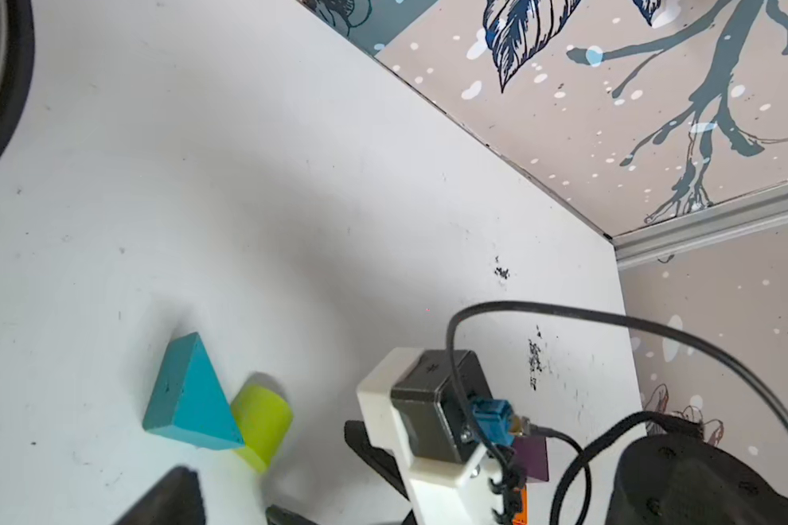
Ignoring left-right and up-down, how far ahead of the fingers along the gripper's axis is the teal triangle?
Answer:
0.114 metres
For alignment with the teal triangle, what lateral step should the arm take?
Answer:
0.112 metres to the left
